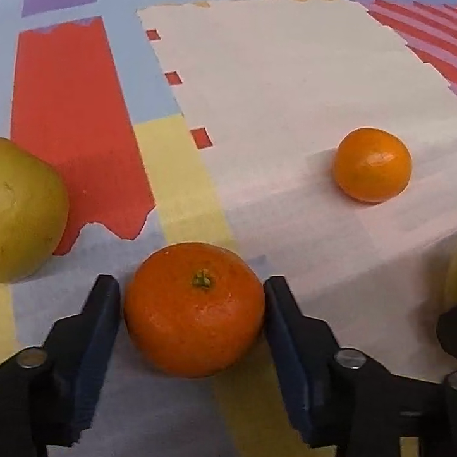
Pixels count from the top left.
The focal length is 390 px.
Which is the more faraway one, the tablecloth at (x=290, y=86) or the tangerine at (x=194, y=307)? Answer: The tablecloth
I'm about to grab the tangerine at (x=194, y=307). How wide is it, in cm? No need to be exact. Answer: Approx. 4 centimetres
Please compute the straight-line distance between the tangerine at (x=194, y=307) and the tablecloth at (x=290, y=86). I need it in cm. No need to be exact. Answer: Approx. 15 centimetres
